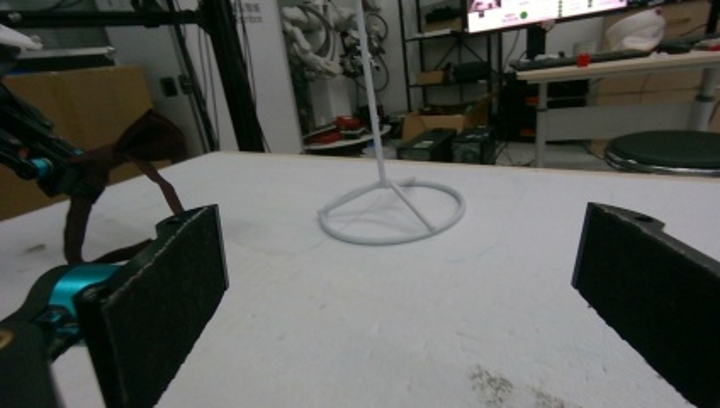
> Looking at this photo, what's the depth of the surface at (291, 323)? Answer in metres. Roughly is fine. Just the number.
0.2
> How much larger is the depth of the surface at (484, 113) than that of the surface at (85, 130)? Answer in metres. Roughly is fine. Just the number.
1.1
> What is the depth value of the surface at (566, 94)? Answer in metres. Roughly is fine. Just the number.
2.3
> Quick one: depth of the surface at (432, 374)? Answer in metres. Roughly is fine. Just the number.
0.2
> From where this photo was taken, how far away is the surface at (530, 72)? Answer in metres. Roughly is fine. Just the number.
1.3
